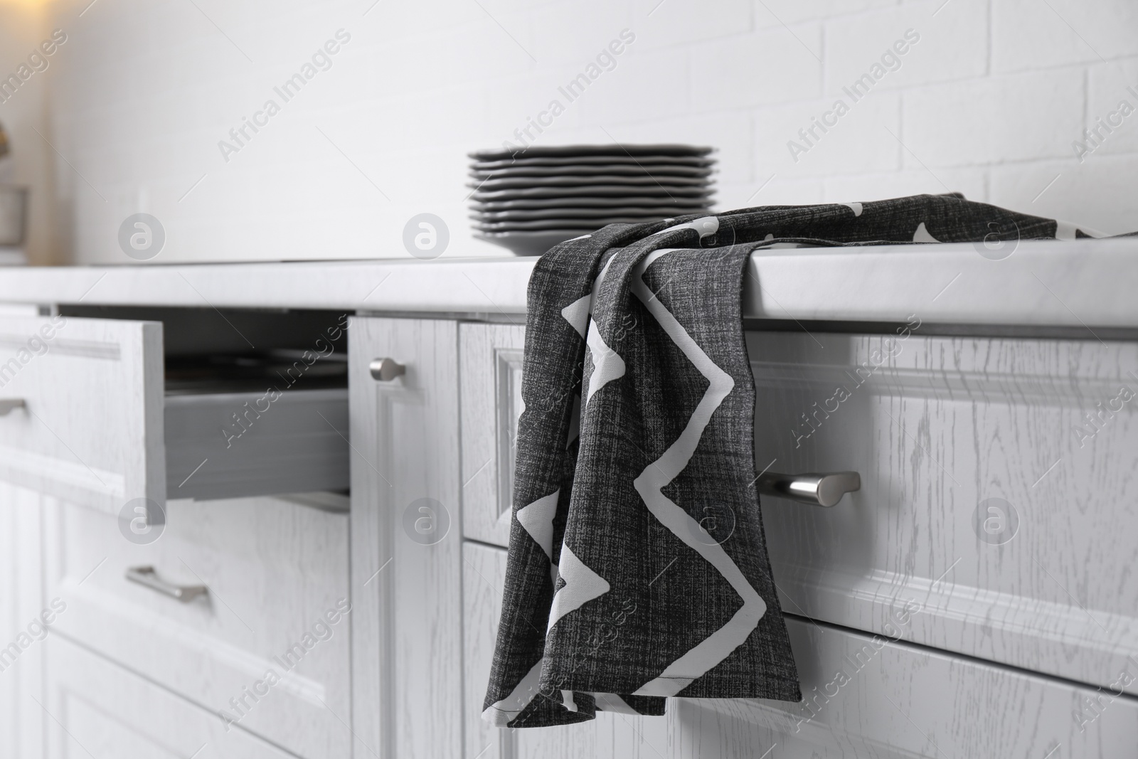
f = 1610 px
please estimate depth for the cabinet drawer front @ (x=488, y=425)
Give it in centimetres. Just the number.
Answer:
121.9
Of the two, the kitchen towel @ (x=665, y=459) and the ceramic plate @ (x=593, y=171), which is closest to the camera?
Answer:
kitchen towel
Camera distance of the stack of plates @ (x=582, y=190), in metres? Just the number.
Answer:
1.387
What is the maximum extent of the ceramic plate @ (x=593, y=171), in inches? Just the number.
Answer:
8.2
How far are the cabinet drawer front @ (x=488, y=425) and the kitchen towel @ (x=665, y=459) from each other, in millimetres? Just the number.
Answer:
226
